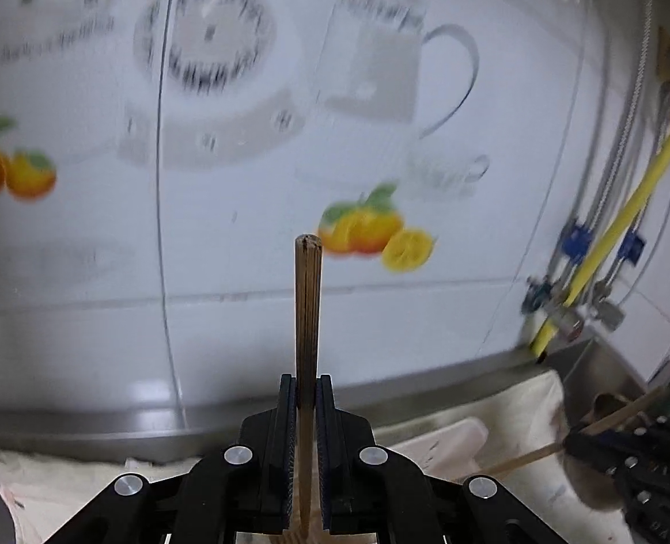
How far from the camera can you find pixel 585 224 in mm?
300

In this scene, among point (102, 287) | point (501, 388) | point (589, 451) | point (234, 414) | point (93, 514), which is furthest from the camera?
point (501, 388)

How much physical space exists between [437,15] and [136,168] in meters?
0.203

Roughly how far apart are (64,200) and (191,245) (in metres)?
0.084

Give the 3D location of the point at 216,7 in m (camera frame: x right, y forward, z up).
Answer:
(-0.056, 0.136, 0.136)

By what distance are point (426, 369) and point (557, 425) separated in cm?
30.7

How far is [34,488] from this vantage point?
185 millimetres

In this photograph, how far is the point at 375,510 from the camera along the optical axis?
0.211ft

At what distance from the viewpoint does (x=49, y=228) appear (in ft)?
0.511

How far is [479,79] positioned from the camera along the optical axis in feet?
0.687

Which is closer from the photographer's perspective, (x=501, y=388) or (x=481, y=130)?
(x=481, y=130)

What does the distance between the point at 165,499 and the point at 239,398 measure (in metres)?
0.233

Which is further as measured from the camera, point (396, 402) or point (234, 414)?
point (396, 402)

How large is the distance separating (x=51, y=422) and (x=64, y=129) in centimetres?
23.3

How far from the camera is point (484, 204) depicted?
27.1 cm

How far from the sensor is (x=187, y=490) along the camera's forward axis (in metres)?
0.059

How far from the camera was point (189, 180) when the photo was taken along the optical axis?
0.592ft

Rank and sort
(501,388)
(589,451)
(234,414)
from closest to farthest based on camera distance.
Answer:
(589,451)
(234,414)
(501,388)

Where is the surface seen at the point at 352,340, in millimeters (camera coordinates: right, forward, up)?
(15, 296, -58)

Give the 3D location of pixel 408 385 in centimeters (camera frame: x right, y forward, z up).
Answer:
(7.6, 34.3, -11.4)

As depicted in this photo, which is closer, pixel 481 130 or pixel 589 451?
pixel 589 451

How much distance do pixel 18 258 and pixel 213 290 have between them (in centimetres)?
13.5

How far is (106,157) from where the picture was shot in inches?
6.05
